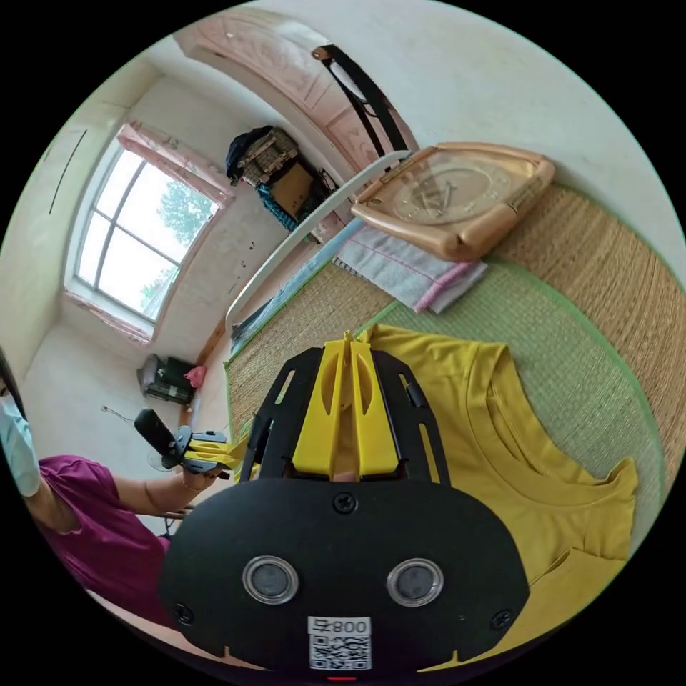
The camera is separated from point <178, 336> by 2.62 m.
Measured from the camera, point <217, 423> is 1.93 m away.
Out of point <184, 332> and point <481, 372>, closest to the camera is point <481, 372>.
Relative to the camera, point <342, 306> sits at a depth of 0.41 m.
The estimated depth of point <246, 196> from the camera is 1.75 m.
